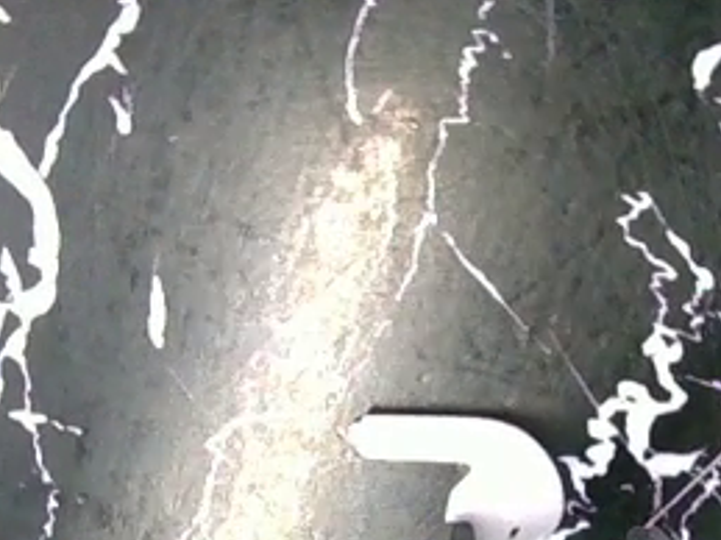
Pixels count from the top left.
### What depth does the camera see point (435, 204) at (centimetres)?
About 15.1 centimetres.

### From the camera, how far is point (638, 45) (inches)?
It's 5.5 inches away.

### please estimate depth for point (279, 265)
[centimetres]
It's roughly 16.0 centimetres from the lens.

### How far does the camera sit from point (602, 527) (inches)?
Point (602, 527) sits about 5.9 inches away.

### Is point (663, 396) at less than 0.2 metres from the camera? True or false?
true

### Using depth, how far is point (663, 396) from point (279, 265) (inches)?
Estimated: 2.2 inches.

